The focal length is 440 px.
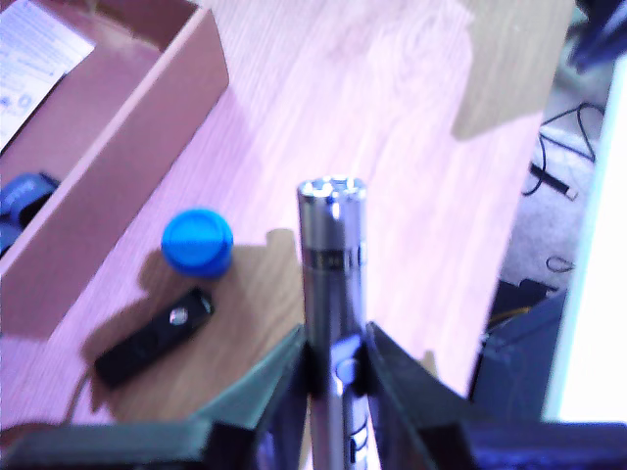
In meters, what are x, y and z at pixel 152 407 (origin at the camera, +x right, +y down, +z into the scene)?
(-0.096, 0.092, 0.249)

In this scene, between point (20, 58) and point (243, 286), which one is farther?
point (20, 58)

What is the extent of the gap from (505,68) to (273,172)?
18.6cm

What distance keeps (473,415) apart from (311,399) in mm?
56

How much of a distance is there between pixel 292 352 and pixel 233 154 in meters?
0.21

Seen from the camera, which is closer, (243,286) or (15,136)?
(243,286)

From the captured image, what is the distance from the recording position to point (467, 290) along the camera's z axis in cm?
27.3

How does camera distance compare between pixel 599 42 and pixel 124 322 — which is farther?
pixel 124 322

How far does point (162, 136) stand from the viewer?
26.5 centimetres

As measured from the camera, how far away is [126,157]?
0.24 metres

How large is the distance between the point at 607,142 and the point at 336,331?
0.29 m

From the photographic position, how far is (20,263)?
0.21 metres

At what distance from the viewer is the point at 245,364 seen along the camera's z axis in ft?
0.84

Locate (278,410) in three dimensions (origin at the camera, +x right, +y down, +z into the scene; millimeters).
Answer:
(-9, 34, 90)

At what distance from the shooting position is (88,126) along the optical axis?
0.30m

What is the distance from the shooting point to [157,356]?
250mm

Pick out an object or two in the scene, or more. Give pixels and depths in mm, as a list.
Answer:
- box wall [127,166]: 249 mm
- cup [196,241]: 235 mm

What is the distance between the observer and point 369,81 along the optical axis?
1.044ft
